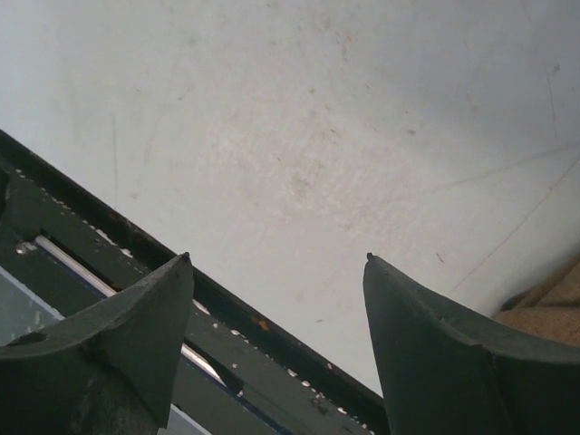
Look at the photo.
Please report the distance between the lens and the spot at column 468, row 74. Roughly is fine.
Around 0.20 m.
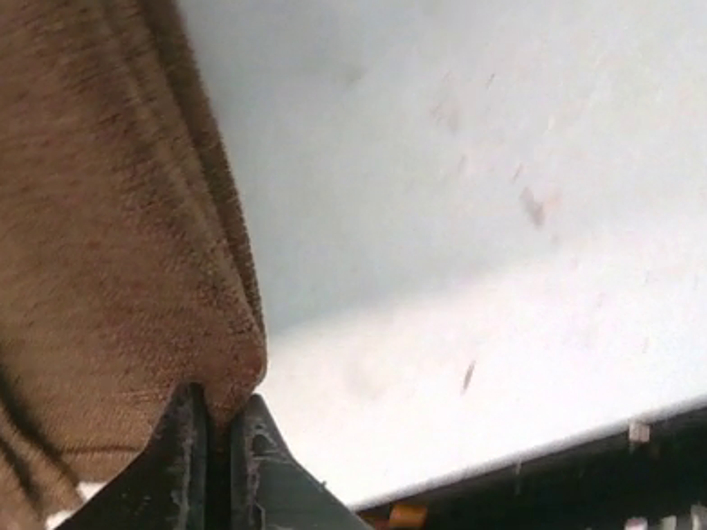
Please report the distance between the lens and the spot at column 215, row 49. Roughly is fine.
Around 0.14 m.
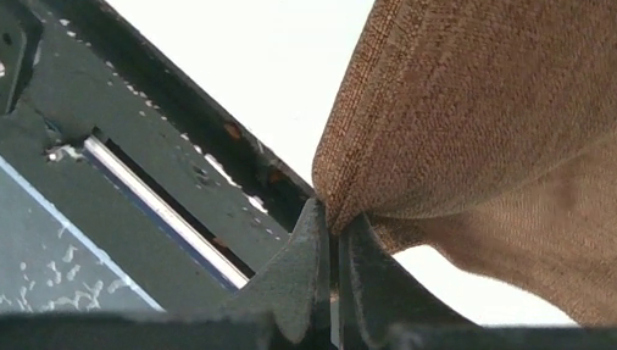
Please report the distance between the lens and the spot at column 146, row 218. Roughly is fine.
Around 0.29 m.
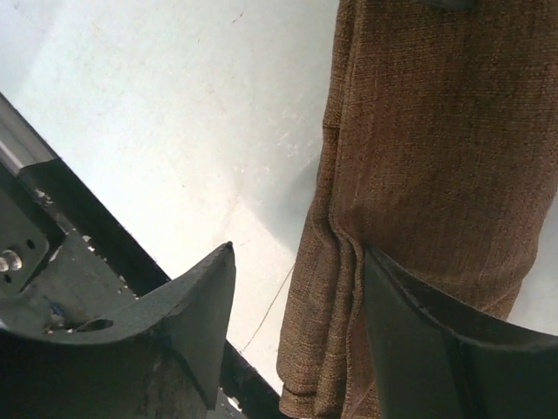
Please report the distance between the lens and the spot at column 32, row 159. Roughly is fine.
Around 0.22 m.
